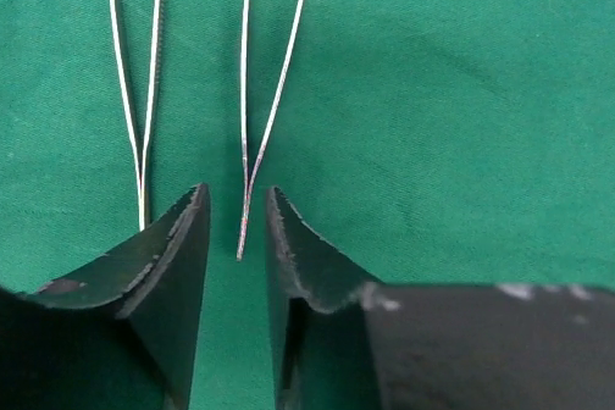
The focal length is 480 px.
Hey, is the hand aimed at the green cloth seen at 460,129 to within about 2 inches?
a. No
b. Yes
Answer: a. No
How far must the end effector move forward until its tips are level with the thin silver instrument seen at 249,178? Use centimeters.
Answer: 1.8 centimeters
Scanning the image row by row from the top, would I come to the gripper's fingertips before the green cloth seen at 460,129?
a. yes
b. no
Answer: b. no
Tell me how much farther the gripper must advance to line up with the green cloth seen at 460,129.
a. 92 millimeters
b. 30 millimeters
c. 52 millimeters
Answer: b. 30 millimeters
